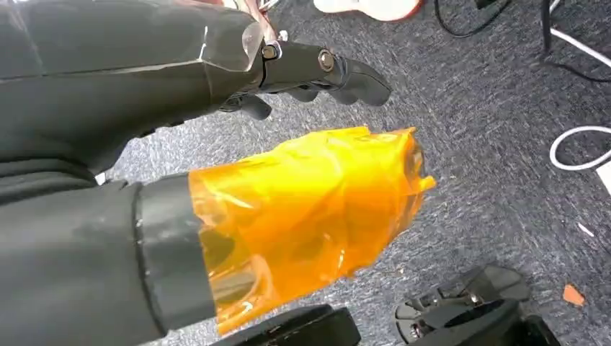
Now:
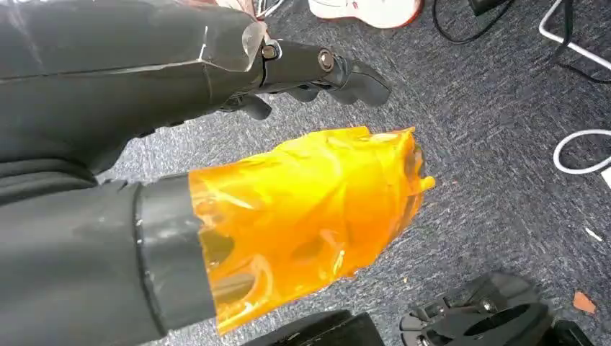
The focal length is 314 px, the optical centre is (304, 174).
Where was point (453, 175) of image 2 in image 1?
[451, 169]
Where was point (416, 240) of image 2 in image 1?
[414, 232]
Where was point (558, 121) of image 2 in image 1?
[557, 117]
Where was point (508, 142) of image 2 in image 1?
[506, 137]
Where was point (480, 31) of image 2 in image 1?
[483, 24]
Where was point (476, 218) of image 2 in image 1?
[472, 212]
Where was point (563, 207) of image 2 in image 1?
[558, 203]
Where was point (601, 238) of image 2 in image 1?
[593, 234]
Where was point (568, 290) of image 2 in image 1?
[558, 284]
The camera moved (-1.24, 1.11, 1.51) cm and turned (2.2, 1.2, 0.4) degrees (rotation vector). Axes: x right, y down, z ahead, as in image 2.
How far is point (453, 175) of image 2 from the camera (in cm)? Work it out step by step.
In image 1: (451, 169)
Lens distortion: small
Without the rotation = (451, 169) rotated by (-2.2, -1.2, -0.4) degrees = (443, 180)
Parallax in x = 443 - 453 = -10 px
Pixels from centre = 443 - 304 = 139 px
Depth = (focal length · move right - pixels from centre · move ahead) / parallax = (314 · (-1.24) - 139 · 1.51) / (-10) = (-389.36 - 209.89) / (-10) = -599.25 / (-10) = 59.9 cm
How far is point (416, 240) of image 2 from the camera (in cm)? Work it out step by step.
In image 1: (414, 232)
Lens distortion: small
Without the rotation = (414, 232) rotated by (-2.2, -1.2, -0.4) degrees = (408, 243)
Parallax in x = 408 - 416 = -8 px, too small to triangulate
Depth by eye ≈ 61.6 cm
